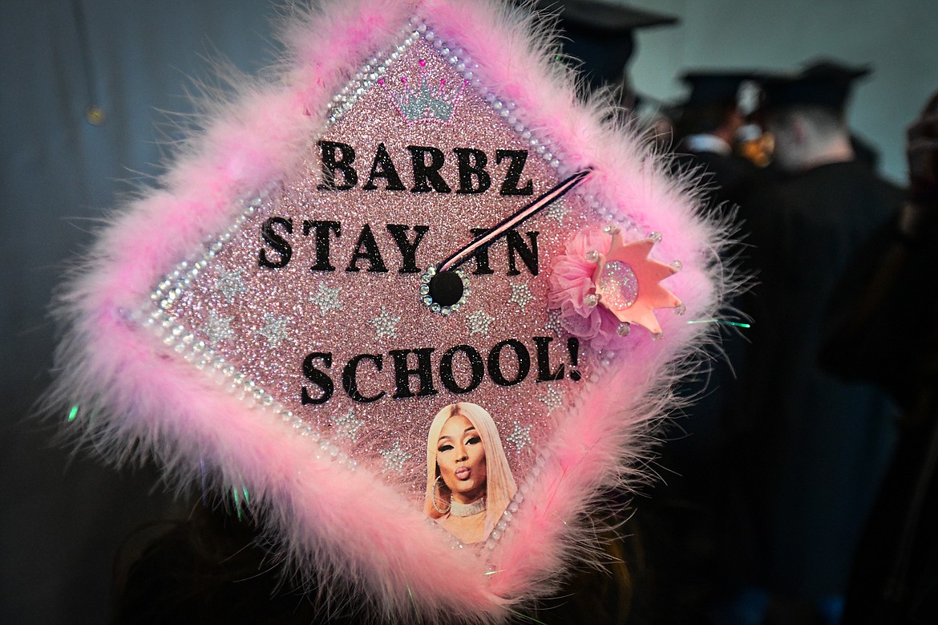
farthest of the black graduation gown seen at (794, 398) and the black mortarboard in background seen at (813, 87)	the black mortarboard in background
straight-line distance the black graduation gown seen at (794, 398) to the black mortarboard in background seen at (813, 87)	0.76 metres
